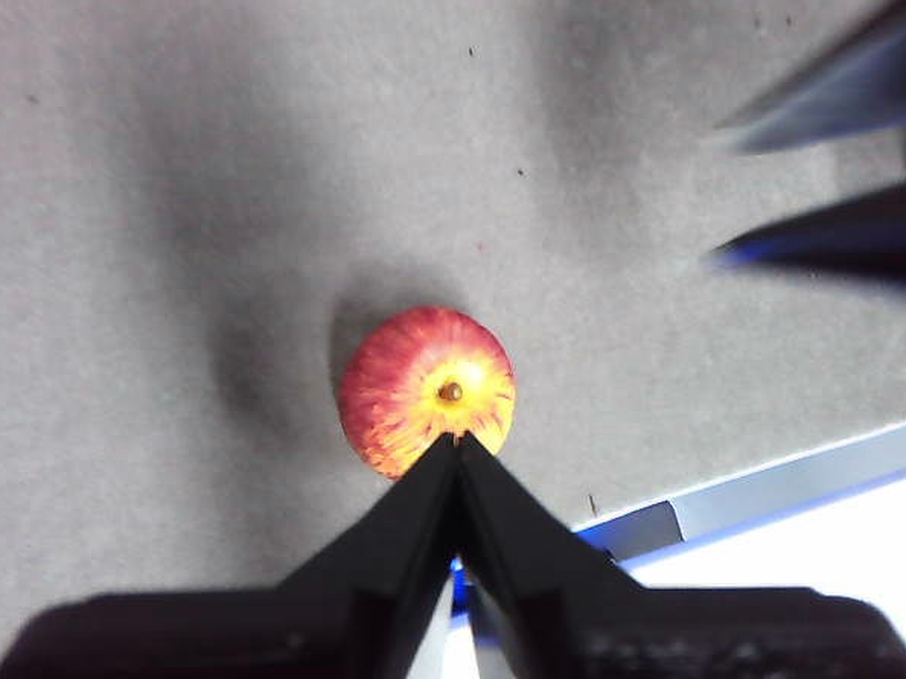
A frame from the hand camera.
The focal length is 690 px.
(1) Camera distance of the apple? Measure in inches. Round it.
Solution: I'd estimate 12 inches.
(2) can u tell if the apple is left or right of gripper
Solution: It's left for the apple.
